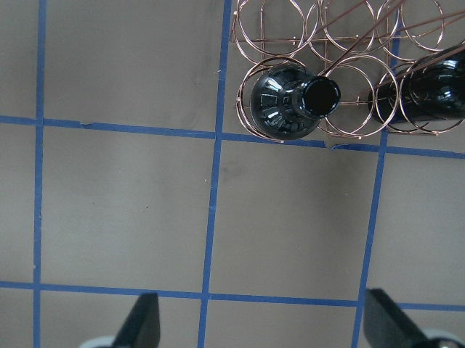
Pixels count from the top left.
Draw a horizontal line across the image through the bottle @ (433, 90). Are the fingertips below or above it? below
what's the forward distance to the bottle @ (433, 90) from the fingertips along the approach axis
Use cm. 17.5
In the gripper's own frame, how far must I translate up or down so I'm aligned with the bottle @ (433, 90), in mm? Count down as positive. -124
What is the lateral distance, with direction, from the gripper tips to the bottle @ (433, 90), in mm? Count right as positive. +180
